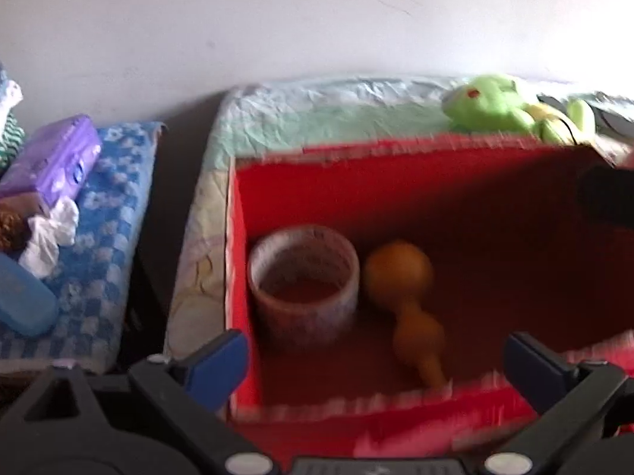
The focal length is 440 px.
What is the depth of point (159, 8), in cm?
54.8
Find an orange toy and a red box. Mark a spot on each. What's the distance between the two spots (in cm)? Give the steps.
Orange toy: at (398, 272), depth: about 32.8 cm
Red box: at (491, 207), depth: about 37.7 cm
Offset across the image: about 9.7 cm
Depth offset = 37.7 - 32.8 = 4.9 cm
Straight-line distance = sqrt(offset across the image^2 + depth offset^2) = sqrt(9.7^2 + 4.9^2) = 10.9 cm
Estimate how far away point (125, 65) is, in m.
0.59
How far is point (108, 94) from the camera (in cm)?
61.1
